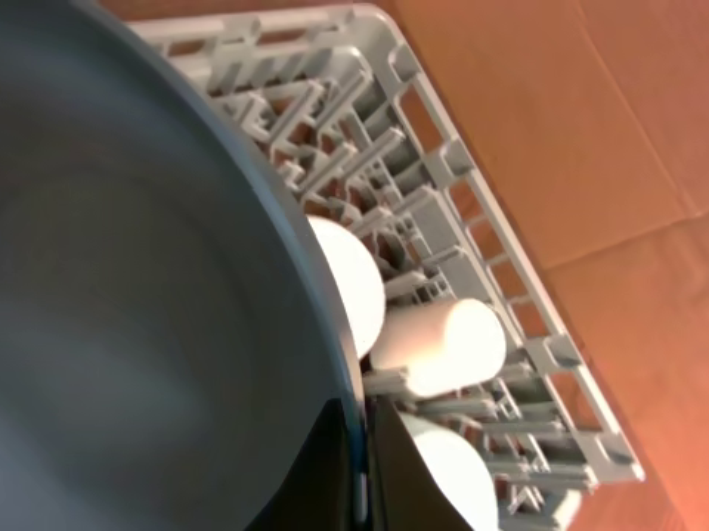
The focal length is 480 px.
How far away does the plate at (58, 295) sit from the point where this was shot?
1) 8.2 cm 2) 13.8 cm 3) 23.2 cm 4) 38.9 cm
2)
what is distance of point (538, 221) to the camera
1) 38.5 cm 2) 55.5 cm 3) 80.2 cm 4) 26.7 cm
2)
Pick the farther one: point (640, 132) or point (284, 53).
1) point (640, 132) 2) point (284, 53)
1)
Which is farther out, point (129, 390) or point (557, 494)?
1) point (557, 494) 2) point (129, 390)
1)
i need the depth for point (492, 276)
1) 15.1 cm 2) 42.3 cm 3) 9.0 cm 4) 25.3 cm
2)
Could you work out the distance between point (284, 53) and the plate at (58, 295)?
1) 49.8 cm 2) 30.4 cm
2)
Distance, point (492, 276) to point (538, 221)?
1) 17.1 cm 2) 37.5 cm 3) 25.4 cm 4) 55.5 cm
1)
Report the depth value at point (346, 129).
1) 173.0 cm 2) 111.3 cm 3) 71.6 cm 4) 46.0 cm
4)
